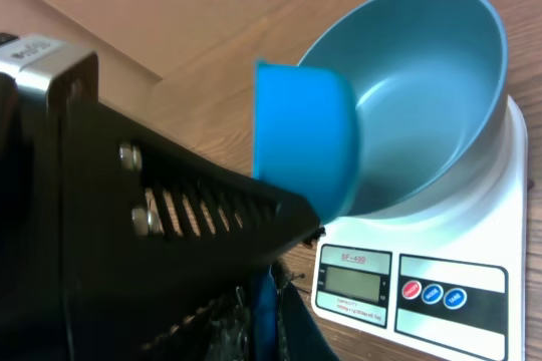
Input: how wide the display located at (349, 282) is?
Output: My estimate is 0.8 in.
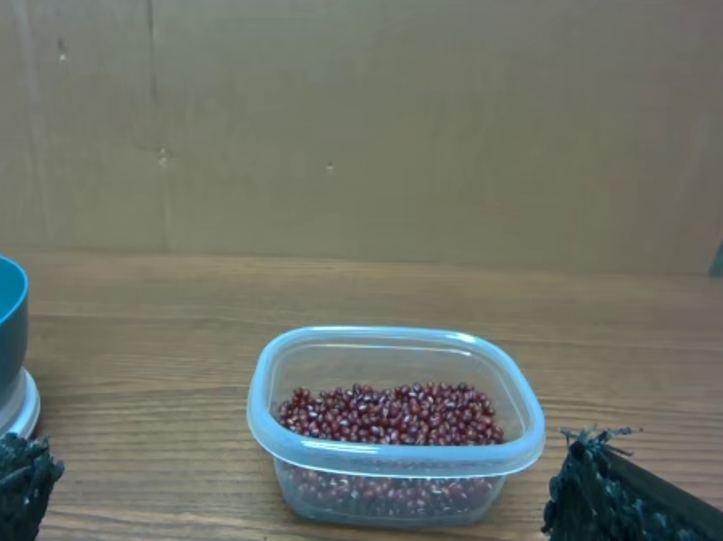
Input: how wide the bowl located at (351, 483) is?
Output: My estimate is 5.9 in.
